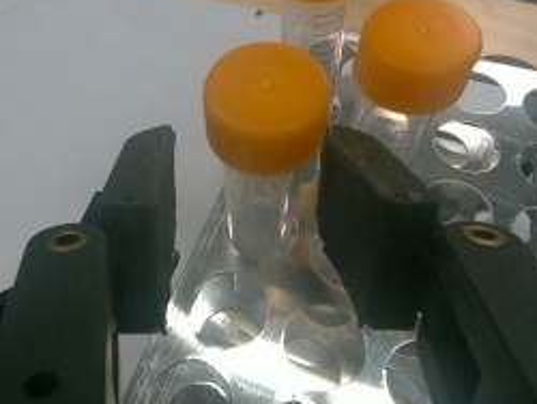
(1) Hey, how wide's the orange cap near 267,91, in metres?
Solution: Approximately 0.019m.
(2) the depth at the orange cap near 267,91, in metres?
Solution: Approximately 0.074m.
